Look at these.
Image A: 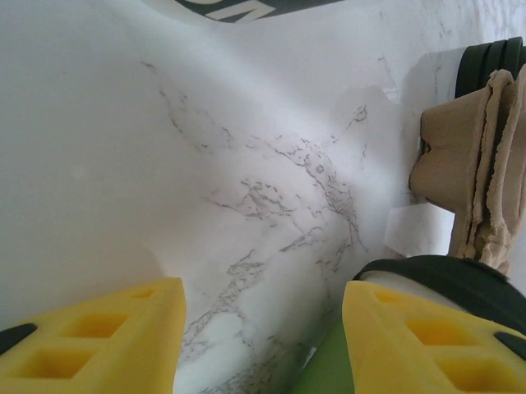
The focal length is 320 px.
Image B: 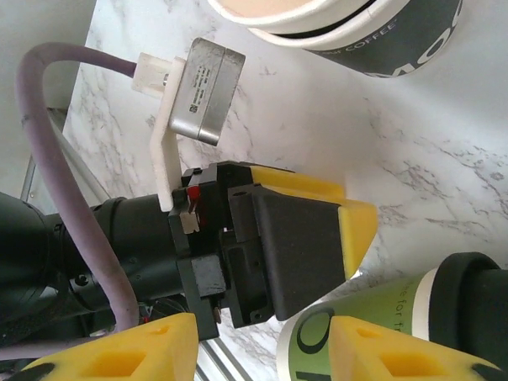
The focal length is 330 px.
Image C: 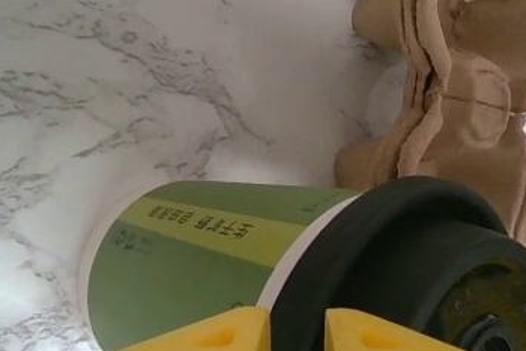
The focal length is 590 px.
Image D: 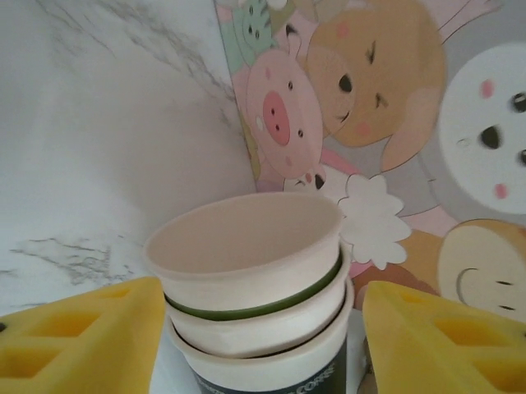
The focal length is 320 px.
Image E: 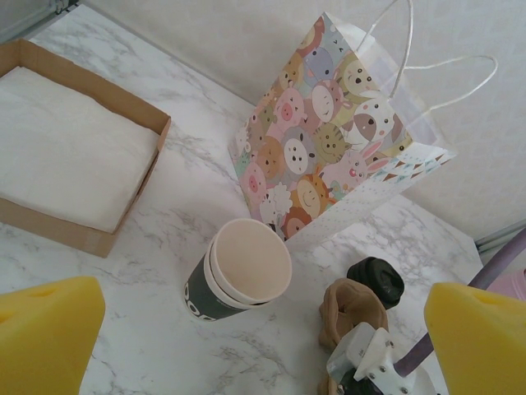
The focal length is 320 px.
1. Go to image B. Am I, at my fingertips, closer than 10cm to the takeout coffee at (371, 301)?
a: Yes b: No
a: Yes
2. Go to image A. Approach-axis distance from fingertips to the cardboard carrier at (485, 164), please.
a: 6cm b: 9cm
b: 9cm
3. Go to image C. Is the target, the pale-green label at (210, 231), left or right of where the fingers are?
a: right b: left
b: left
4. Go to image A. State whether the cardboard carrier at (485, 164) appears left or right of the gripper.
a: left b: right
b: right
